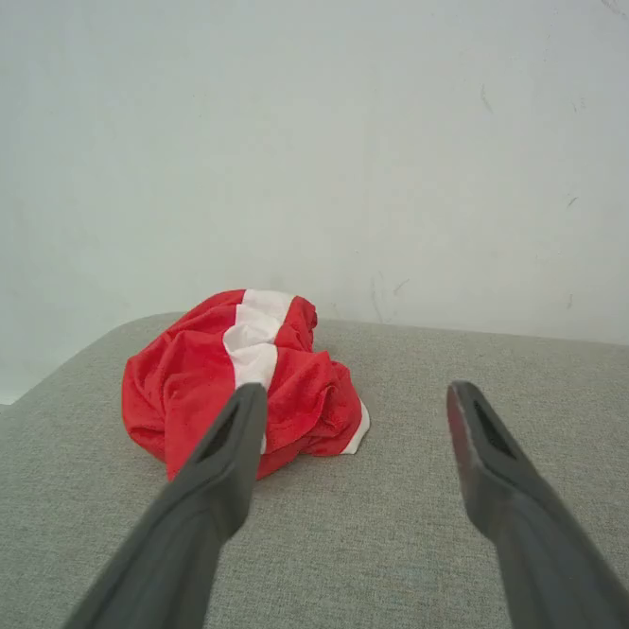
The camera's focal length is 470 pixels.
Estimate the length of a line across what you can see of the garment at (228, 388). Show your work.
True span: about 13.6 cm
Endpoints: (123, 417), (331, 360)
Span in the image = sqrt((331 - 123)^2 + (417 - 360)^2) = 216 px
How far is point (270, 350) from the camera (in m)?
0.331
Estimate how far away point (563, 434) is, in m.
0.331
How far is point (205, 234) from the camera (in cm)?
66.0
